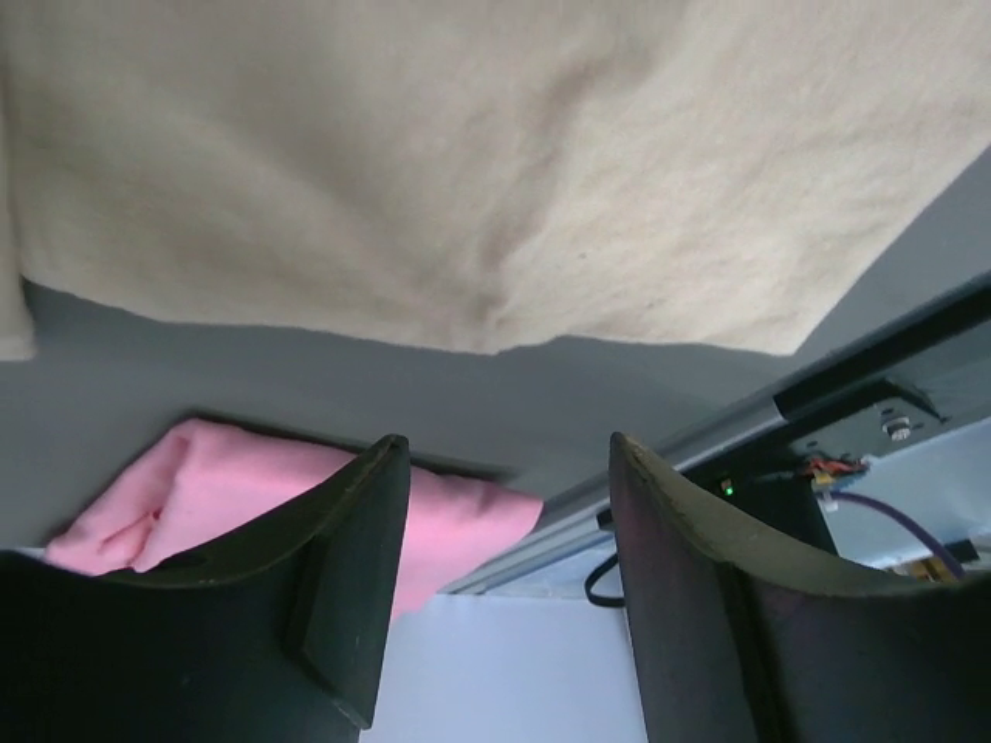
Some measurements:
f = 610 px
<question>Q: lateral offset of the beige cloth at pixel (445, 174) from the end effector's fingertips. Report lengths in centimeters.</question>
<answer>left: 1.5 cm</answer>
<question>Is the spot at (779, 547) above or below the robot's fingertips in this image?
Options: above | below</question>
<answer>below</answer>
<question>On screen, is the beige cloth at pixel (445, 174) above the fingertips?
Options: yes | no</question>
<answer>yes</answer>
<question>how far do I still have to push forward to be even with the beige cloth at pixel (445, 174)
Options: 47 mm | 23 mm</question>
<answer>47 mm</answer>
